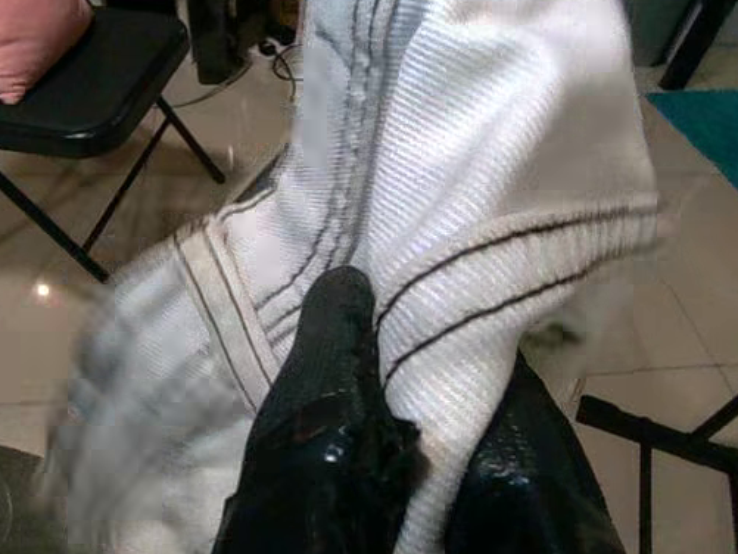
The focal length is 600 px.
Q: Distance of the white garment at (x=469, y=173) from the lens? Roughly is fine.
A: 7 cm
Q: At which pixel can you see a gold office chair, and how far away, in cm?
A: no gold office chair visible
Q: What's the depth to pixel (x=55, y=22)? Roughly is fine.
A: 83 cm
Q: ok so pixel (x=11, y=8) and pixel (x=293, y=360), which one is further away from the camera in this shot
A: pixel (x=11, y=8)
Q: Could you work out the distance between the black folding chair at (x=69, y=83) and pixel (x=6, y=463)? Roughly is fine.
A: 67 cm
